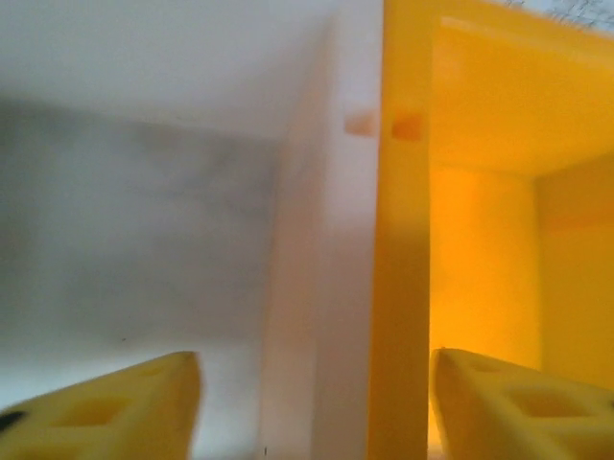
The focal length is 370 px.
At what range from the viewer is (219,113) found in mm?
133

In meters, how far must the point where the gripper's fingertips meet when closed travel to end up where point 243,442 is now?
0.06

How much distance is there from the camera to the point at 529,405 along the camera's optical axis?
7.2 centimetres

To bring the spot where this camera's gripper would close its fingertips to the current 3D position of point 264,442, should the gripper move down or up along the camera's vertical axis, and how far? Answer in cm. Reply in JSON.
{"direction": "down", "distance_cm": 3.5}

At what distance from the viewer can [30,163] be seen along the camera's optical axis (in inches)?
5.07

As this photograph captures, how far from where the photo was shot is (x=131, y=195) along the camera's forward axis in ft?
0.44

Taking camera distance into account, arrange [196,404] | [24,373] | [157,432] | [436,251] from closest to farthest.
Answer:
[157,432] → [196,404] → [24,373] → [436,251]

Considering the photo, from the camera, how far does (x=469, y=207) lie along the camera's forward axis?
0.16 meters

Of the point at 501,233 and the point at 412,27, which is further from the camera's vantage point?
the point at 501,233

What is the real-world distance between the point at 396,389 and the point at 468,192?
0.12 metres

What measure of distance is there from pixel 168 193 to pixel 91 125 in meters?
0.04

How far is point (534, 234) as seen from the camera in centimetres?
17.0

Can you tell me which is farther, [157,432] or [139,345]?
[139,345]

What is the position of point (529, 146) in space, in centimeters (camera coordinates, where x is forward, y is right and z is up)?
(14.7, 8.7, 3.4)

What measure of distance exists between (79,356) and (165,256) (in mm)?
43

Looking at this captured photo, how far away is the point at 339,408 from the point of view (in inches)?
2.85

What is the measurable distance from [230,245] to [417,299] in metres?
0.08

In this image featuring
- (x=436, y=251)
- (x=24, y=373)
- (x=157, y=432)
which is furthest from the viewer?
(x=436, y=251)

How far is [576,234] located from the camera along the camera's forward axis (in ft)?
0.53

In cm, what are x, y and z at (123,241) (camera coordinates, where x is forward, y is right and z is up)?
(13.2, -6.6, -0.4)

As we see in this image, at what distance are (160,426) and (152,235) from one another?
79 millimetres

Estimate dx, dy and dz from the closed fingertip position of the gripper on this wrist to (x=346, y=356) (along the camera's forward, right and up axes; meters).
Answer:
(-0.019, 0.006, 0.009)

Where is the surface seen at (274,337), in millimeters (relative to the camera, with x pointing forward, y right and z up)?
(121, -11, -35)

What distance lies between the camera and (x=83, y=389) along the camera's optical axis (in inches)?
2.83

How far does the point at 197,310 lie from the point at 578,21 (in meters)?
0.24

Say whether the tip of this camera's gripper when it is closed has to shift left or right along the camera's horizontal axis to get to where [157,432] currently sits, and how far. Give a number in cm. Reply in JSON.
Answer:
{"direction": "left", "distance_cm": 3.0}

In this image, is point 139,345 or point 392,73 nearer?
point 392,73
